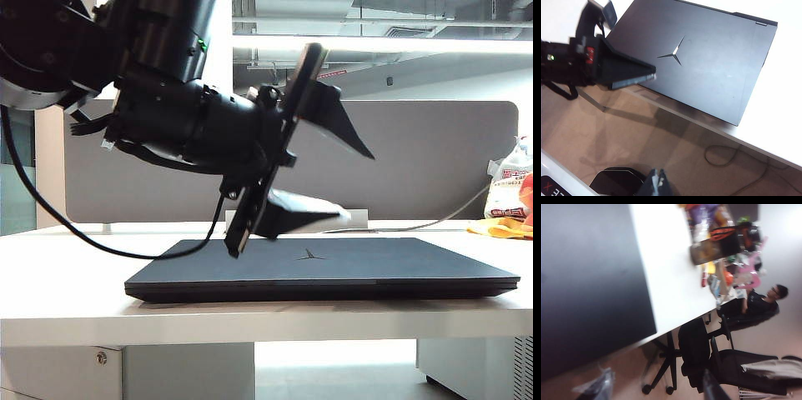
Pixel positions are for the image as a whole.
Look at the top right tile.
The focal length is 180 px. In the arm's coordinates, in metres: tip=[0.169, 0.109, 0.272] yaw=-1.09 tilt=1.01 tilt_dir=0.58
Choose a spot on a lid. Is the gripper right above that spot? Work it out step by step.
Lid: pixel (704, 57)
Going straight down, the gripper lands at: (701, 188)
Offset right in the image ≈ 0.033 m
Offset up in the image ≈ 0.247 m
Image right, in the arm's axes = (cos(yaw), sin(yaw)) = (cos(-1.09), sin(-1.09)) = (0.462, -0.887)
Image up, in the arm's axes = (-sin(yaw), cos(yaw)) = (0.887, 0.462)
Move = offset right × image right + offset up × image up = 0.033 × (0.462, -0.887) + 0.247 × (0.887, 0.462) = (0.234, 0.085) m
New position = tip + move = (0.169, 0.109) + (0.234, 0.085) = (0.403, 0.194) m
Length of the move = √(0.234² + 0.085²) = 0.249 m
Lined up (within 0.02 m)? 0.249 ≥ 0.02, so no
